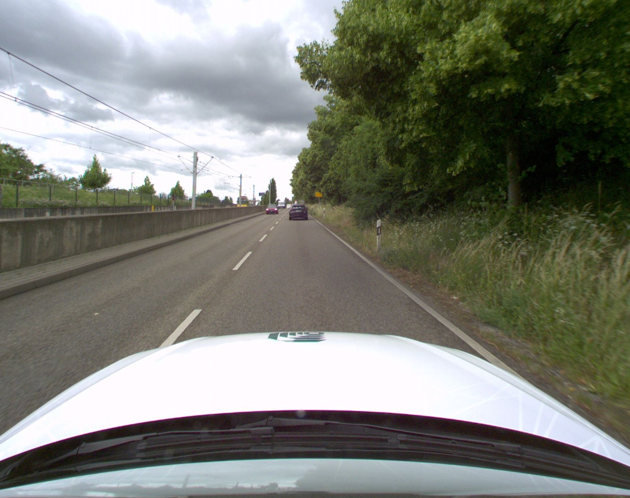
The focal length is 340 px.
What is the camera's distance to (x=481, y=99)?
5268 mm

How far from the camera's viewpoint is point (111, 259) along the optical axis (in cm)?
891

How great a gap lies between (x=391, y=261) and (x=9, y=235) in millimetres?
8470

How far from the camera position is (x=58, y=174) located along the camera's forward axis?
6130 cm

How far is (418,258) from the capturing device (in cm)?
784

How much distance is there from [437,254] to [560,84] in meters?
4.12

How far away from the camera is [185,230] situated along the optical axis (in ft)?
56.7

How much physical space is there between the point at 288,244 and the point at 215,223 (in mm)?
12144

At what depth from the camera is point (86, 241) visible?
9.26 meters

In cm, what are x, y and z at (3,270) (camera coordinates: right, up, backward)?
(-627, -43, -658)

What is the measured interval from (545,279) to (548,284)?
13 cm

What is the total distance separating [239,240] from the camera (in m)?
14.3

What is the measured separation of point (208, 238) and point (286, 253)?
5.94 meters

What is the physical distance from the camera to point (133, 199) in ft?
107

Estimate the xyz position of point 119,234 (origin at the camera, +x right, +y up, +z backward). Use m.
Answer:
(-6.54, 0.48, -11.01)

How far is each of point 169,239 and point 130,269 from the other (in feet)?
18.5

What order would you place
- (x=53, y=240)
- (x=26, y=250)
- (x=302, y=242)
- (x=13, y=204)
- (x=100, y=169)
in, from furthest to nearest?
(x=100, y=169), (x=13, y=204), (x=302, y=242), (x=53, y=240), (x=26, y=250)

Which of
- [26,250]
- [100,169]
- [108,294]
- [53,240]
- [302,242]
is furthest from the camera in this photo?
[100,169]

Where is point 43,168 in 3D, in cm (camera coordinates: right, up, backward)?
(-4402, 1279, -5130)

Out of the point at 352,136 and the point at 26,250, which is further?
the point at 352,136

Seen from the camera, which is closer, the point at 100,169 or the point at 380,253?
the point at 380,253

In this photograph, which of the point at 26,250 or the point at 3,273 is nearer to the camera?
the point at 3,273

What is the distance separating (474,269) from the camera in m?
6.31
